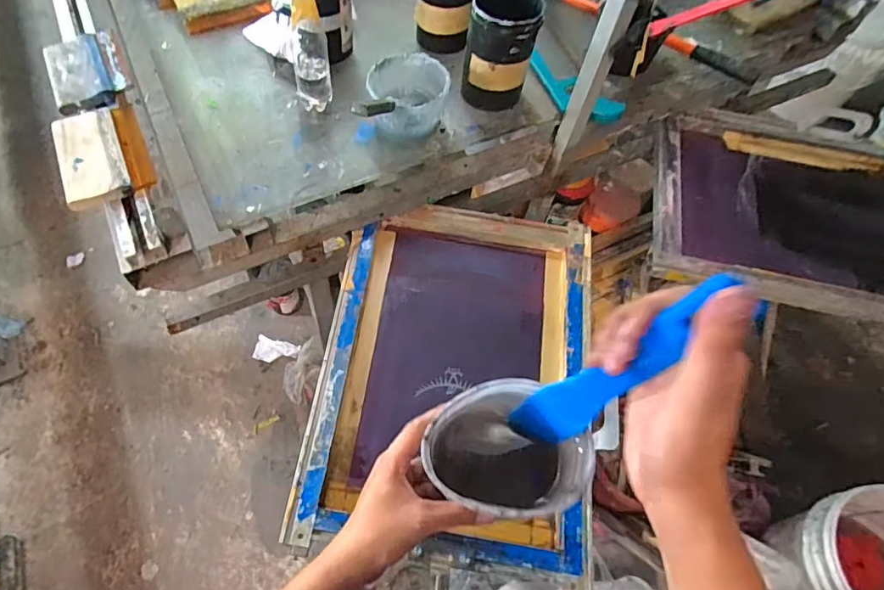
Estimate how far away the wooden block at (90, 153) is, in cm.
76.6
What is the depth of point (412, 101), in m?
0.785
